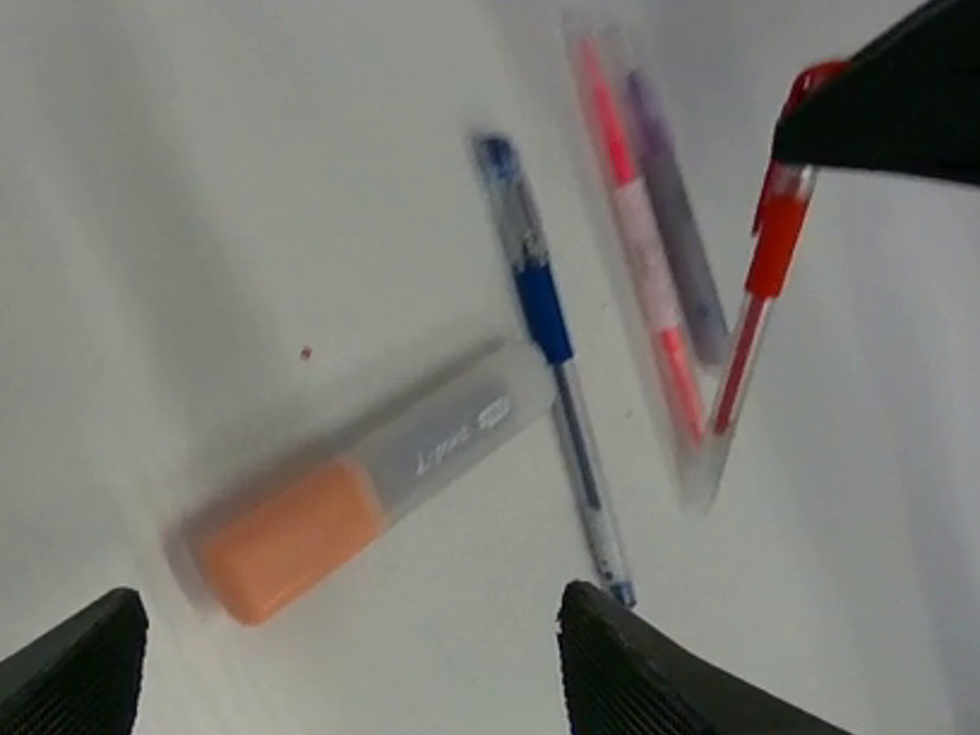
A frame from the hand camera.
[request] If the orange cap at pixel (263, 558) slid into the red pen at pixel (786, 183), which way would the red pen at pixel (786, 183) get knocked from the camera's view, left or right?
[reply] Right.
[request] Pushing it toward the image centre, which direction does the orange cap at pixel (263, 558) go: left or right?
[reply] Right.
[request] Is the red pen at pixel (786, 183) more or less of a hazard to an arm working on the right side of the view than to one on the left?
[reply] More.
